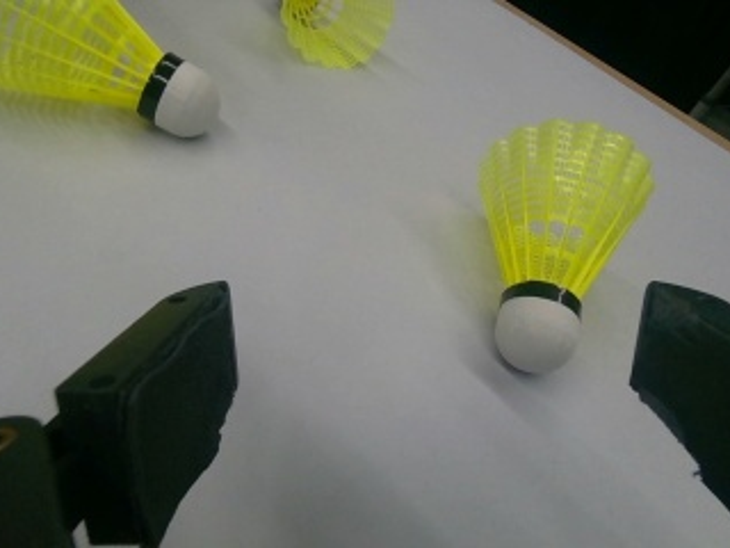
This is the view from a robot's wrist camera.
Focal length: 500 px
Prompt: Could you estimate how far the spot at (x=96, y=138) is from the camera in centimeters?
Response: 18.5

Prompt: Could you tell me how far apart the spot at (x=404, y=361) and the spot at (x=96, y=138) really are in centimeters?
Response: 13.8

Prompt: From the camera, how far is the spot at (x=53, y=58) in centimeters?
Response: 16.8

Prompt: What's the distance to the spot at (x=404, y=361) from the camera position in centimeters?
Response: 15.4

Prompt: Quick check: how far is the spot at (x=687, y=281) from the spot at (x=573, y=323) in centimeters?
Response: 12.1

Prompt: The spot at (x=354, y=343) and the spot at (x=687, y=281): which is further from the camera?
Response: spot at (x=687, y=281)

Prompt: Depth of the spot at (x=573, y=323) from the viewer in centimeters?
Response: 14.8

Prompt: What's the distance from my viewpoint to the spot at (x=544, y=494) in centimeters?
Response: 13.5

